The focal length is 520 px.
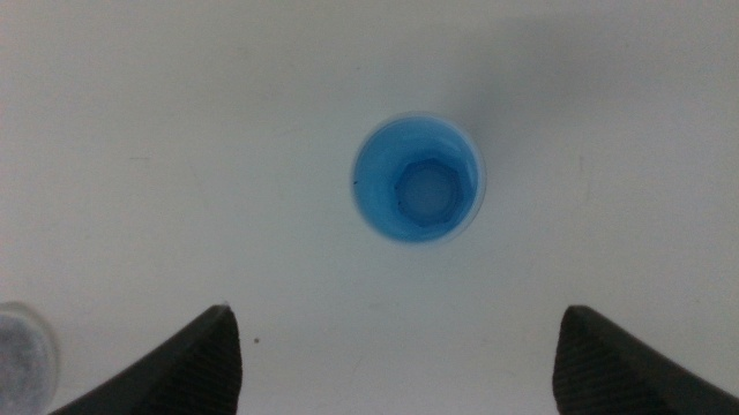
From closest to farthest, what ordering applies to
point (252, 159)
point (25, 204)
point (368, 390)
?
point (368, 390) < point (252, 159) < point (25, 204)

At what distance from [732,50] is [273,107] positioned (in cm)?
29.2

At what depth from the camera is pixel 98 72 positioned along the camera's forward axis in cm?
40.3

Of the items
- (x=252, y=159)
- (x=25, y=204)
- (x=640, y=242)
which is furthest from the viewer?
(x=25, y=204)

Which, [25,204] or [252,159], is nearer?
[252,159]

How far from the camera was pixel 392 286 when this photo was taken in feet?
1.12

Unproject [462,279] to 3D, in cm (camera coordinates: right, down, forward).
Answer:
(6.4, 4.4, 33.4)

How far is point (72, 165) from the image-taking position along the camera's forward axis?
399 millimetres

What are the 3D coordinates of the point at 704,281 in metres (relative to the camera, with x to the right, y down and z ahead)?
(0.200, 0.042, 0.306)

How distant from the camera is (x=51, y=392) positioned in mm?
381

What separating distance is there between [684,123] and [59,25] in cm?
45.4

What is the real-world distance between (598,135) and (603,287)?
0.09 metres

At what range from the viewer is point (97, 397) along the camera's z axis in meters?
0.08

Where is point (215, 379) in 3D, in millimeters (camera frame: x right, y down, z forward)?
(-29, 33, 103)

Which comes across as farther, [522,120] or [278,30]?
[278,30]

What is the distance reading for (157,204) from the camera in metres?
0.38

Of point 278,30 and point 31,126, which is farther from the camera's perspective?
point 31,126

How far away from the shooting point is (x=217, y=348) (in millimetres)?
104

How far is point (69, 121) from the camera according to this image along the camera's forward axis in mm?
404

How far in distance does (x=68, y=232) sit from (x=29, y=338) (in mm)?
81

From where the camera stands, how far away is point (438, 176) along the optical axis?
341 mm

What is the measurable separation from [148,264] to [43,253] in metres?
0.09

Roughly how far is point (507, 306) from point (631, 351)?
24.0 cm
